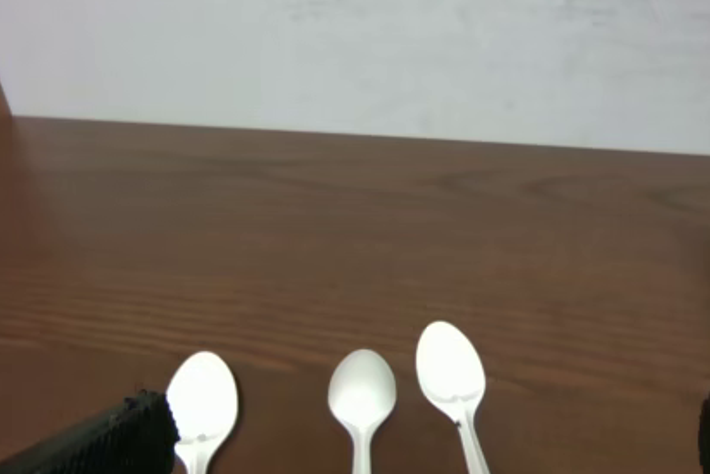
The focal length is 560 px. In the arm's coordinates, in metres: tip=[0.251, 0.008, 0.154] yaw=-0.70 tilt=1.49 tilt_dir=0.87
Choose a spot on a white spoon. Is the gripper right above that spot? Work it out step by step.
White spoon: at (448, 362)
Going straight down, the gripper lands: below the image
Offset right in the image ≈ 0.015 m
Offset up in the image ≈ 0.170 m
Image right, in the arm's axes = (cos(yaw), sin(yaw)) = (cos(-0.70), sin(-0.70)) = (0.765, -0.644)
Image up, in the arm's axes = (-sin(yaw), cos(yaw)) = (0.644, 0.765)
Move = offset right × image right + offset up × image up = 0.015 × (0.765, -0.644) + 0.170 × (0.644, 0.765) = (0.121, 0.120) m
Goal = tip + move = (0.251, 0.008) + (0.121, 0.120) = (0.372, 0.128) m
Distance to move = √(0.121² + 0.120²) = 0.170 m
Lined up (within 0.02 m)? 0.170 ≥ 0.02, so no
